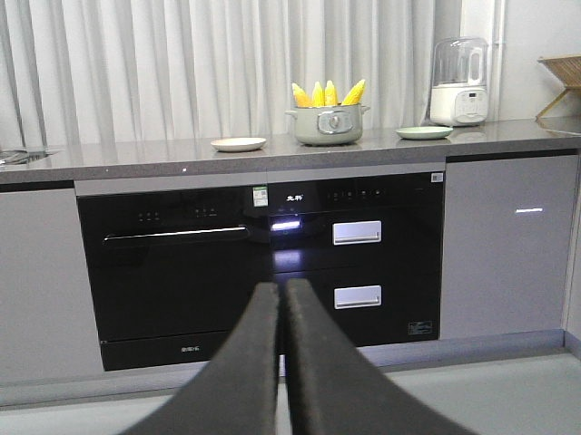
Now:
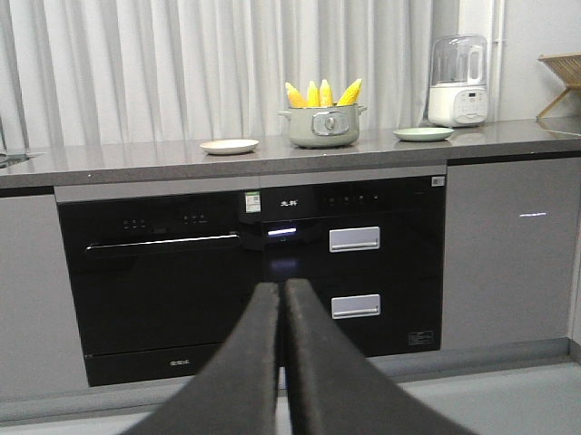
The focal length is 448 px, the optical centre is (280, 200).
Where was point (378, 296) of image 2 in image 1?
[379, 287]
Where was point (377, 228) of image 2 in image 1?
[378, 222]
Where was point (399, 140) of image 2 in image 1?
[401, 138]
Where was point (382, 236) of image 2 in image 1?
[383, 230]
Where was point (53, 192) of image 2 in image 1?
[73, 186]
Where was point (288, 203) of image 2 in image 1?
[293, 198]
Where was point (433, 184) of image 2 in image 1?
[432, 180]
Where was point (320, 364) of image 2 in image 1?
on the gripper
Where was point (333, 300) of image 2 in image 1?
[336, 291]
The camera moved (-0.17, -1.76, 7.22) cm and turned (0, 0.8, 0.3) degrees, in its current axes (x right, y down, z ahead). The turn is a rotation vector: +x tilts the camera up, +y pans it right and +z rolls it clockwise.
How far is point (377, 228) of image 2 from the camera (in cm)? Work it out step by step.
In image 1: (378, 222)
Lens distortion: small
With the camera's turn undone = (378, 222) rotated by (0, -0.8, -0.3) degrees = (372, 221)
Shift in y = 221 − 228 = -7 px, too small to triangulate
Estimated depth ≈ 142.3 cm
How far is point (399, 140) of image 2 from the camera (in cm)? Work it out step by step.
In image 1: (401, 138)
Lens distortion: small
With the camera's turn undone = (401, 138) rotated by (0, -0.8, -0.3) degrees = (394, 138)
Shift in x = 394 − 399 = -5 px, too small to triangulate
Estimated depth ≈ 158.0 cm
